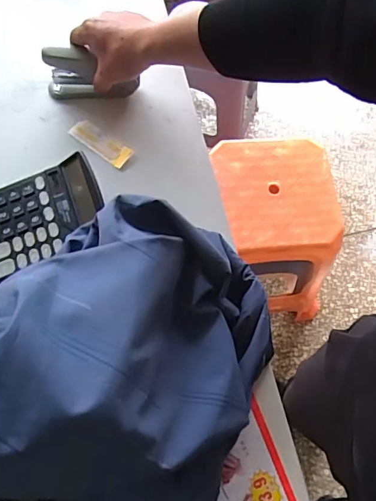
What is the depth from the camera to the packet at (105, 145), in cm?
56.4
